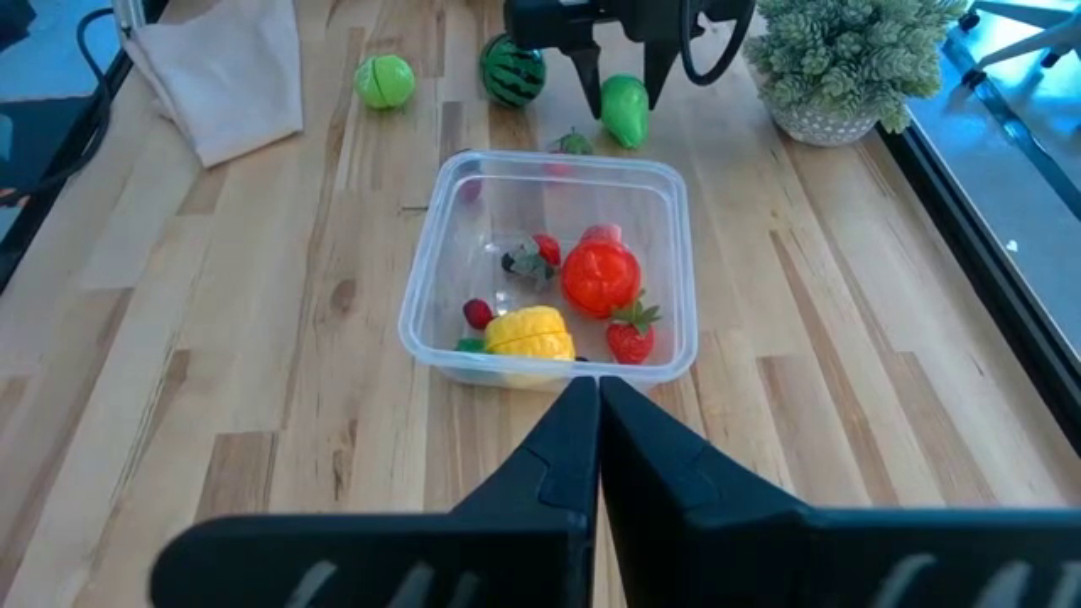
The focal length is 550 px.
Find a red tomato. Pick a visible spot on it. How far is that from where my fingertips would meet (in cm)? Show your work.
Where the fingertips would meet: at (600, 399), depth ~ 10.9 cm
Red tomato: at (600, 277), depth ~ 36.4 cm
Forward = object depth - fingertip depth = 36.4 - 10.9 = 25.5 cm
Right of the fingertips ~ 2.5 cm
Down from the fingertips ~ -3.7 cm
Straight-line distance = sqrt(forward**2 + right**2 + down**2) = sqrt(25.5**2 + 2.5**2 + (-3.7)**2) = 25.9 cm
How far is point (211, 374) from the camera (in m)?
0.364
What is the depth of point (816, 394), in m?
0.360
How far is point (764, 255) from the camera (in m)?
0.425
